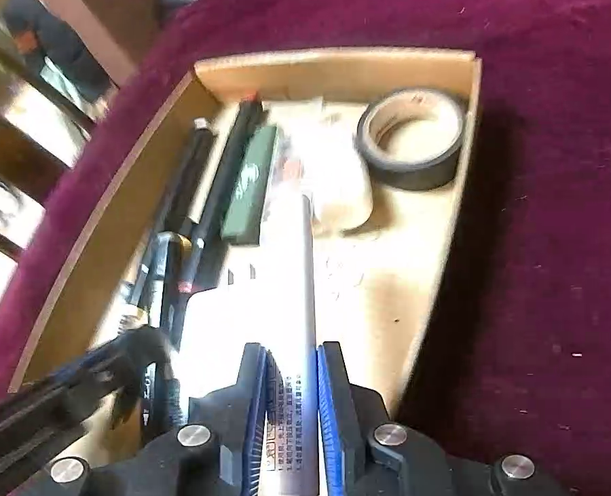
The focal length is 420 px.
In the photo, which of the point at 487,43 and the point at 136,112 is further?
the point at 136,112

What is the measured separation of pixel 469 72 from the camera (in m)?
0.168

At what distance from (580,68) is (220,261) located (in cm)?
22.1

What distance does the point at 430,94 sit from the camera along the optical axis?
0.183m

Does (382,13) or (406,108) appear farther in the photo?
(382,13)

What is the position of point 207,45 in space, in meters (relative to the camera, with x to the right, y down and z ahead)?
(-0.088, -0.184, 0.343)

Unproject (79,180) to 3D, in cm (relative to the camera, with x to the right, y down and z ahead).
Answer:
(-19.5, -5.9, 32.3)

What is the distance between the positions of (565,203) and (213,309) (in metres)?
0.155

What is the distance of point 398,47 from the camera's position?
239mm

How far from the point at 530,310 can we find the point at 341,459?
0.105m

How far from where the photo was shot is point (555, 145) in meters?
0.166

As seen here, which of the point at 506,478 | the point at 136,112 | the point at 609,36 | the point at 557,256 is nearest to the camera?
the point at 506,478

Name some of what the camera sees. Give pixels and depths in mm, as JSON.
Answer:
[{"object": "grey-white marker", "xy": [301, 345], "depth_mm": 117}]

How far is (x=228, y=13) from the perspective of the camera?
0.359 metres

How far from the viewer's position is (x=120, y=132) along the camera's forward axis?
32.9 centimetres

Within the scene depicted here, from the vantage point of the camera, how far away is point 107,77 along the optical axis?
124.7 centimetres

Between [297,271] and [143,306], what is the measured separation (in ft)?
0.368

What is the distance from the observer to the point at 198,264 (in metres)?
0.200
